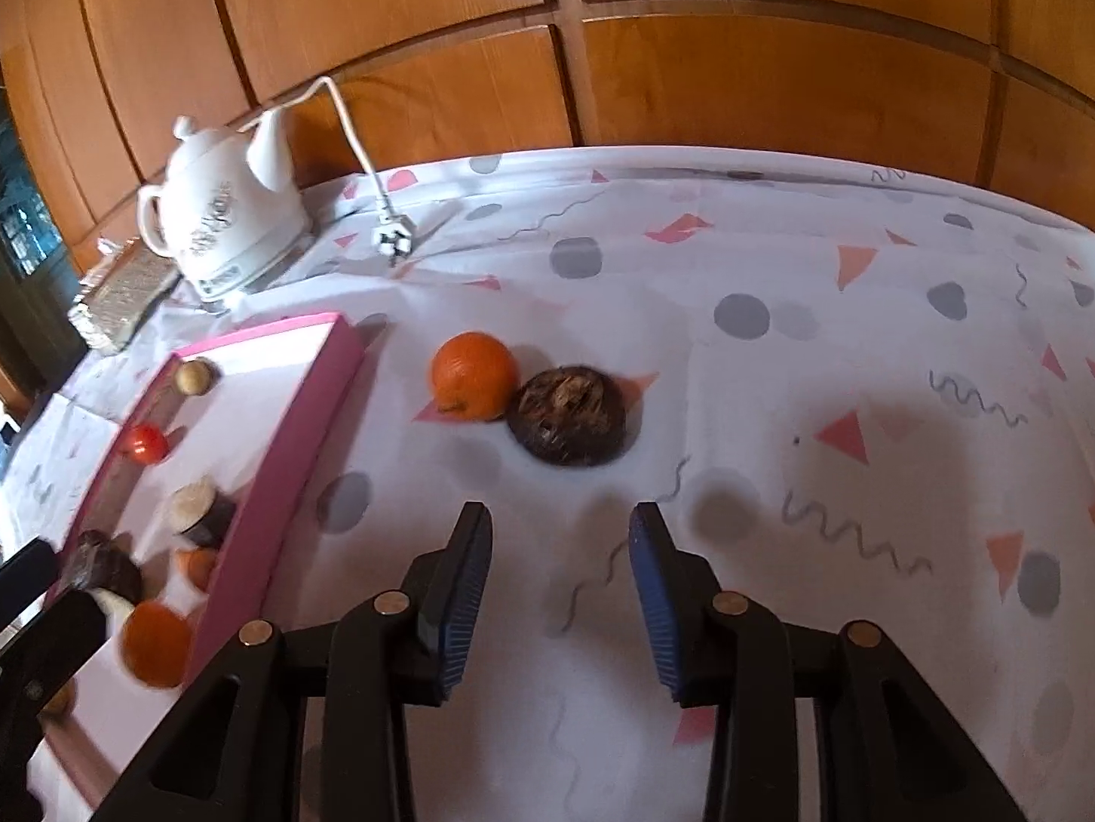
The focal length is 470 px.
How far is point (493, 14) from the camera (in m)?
0.29
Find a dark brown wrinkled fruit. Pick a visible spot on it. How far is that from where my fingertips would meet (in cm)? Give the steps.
Where the fingertips would meet: at (561, 518), depth ≈ 12.9 cm
Dark brown wrinkled fruit: at (567, 417), depth ≈ 17.3 cm
Ahead = object depth − fingertip depth = 17.3 − 12.9 = 4.4 cm
Right of the fingertips ≈ 0.2 cm
Down from the fingertips ≈ -2.7 cm
Total distance = √(ahead² + right² + down²) = √(4.4² + 0.2² + (-2.7)²) = 5.2 cm
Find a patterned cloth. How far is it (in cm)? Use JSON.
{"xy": [898, 392], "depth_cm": 17.7}
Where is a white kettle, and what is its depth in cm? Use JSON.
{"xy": [228, 212], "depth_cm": 31.2}
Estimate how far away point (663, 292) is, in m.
0.24
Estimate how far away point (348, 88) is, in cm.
35.9
